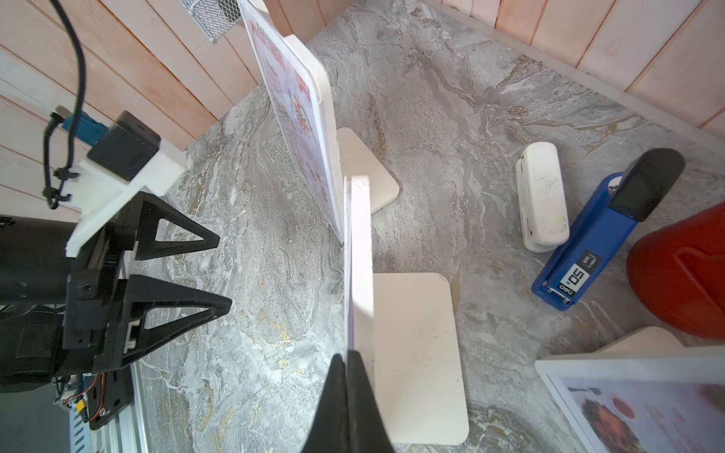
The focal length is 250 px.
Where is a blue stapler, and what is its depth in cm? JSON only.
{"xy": [628, 195], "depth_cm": 21.8}
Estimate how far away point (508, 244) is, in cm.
28.3
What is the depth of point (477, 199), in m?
0.310
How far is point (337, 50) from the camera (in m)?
0.486
